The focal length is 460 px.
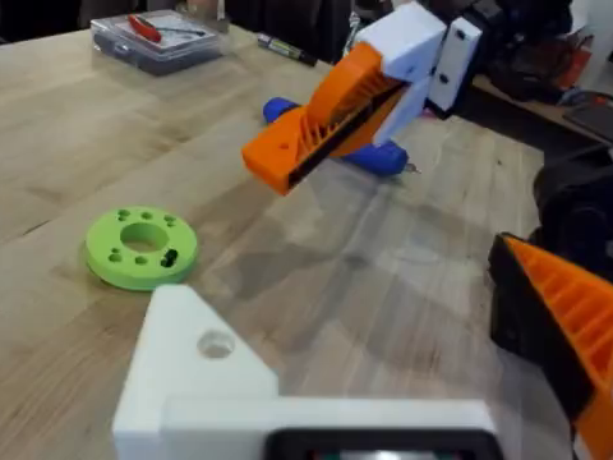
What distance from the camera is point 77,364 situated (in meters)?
0.29

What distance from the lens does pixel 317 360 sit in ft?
1.16

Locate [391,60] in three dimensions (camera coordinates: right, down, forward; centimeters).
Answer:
(5.3, -10.6, 29.6)

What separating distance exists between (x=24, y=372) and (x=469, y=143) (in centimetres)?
74.9

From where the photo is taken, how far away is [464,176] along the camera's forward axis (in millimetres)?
707

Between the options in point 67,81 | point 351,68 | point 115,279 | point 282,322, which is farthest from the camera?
point 67,81

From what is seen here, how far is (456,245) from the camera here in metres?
0.55

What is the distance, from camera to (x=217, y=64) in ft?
2.58

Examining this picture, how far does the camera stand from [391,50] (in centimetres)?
29.7

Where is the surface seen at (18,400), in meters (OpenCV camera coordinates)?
(-0.169, 0.100, 0.262)

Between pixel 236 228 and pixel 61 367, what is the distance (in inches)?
8.20

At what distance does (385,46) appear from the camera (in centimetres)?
29.7

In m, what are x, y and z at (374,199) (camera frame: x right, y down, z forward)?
(0.083, -0.037, 0.576)

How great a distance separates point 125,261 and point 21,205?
0.413 feet

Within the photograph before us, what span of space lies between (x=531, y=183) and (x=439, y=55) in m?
0.50

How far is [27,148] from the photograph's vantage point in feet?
1.48

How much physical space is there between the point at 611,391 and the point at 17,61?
70.7 cm

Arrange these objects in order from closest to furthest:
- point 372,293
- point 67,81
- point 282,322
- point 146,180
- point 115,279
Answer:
point 115,279 → point 282,322 → point 372,293 → point 146,180 → point 67,81

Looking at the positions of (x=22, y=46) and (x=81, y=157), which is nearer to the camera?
(x=81, y=157)

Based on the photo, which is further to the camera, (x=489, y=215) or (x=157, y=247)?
(x=489, y=215)

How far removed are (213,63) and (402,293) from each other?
54.2cm

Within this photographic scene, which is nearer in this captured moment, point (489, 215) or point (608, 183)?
point (608, 183)

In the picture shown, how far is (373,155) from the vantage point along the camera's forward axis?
60.6cm
